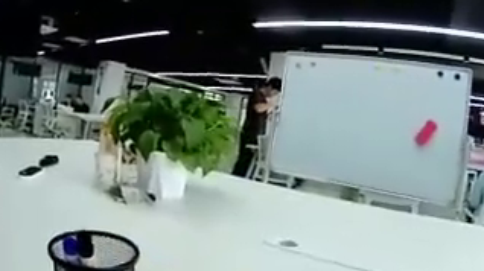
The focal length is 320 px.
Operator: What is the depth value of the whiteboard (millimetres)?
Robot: 1418 mm.
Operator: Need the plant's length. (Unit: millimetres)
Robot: 363 mm.
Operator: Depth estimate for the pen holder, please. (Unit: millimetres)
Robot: 232 mm.
